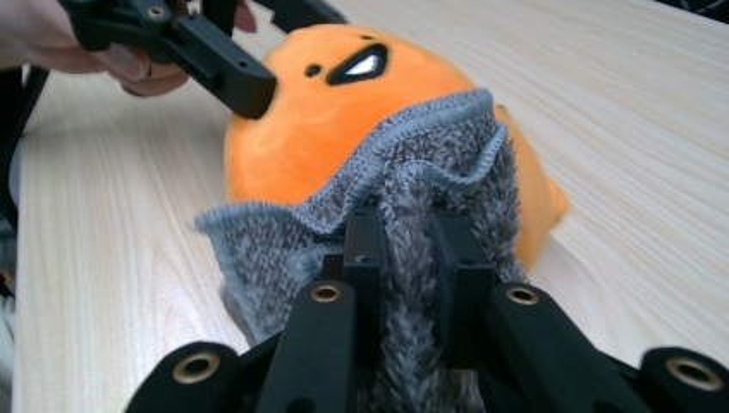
**Question:** What is the Euclidean distance between the surface at <497, 178> and the surface at <447, 329>? Measure in centimetres.
**Answer:** The distance is about 4.4 centimetres.

**Question:** From the camera, how far is the surface at <444, 167>? Measure in centimetres.
**Answer:** The surface at <444, 167> sits about 9.8 centimetres away.

**Question:** What distance separates the surface at <444, 167> from the surface at <666, 38>? Measure in centimetres.
**Answer:** Just about 39.2 centimetres.

**Question:** Determine whether the surface at <447, 329> or the surface at <595, 74> is closer to the camera.
**Answer:** The surface at <447, 329> is in front.

**Question:** How far back from the surface at <497, 178> is the surface at <666, 38> along the optical axis? Measure in centimetres.
**Answer:** 25.0 centimetres farther.

**Question:** Which is more close to camera, the surface at <250, 190> or the surface at <618, 21>?
**Answer:** The nearer one is the surface at <250, 190>.

